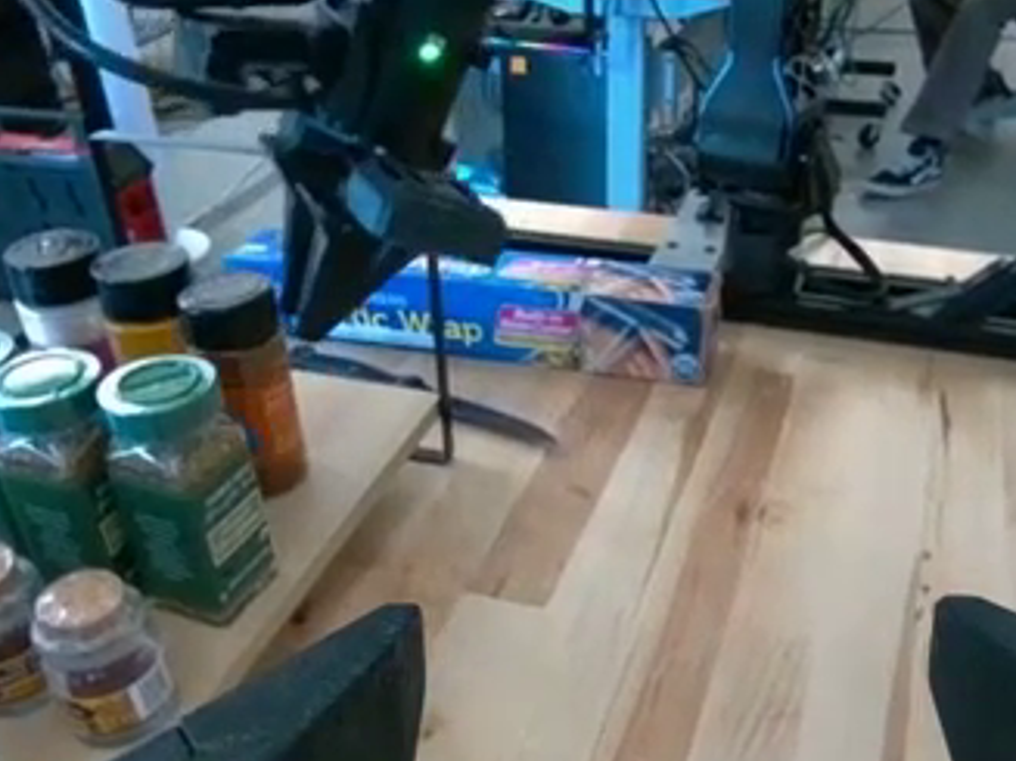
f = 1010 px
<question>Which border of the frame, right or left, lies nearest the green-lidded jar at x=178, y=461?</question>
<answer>Left.</answer>
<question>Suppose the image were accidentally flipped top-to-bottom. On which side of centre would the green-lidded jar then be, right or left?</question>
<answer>Left.</answer>
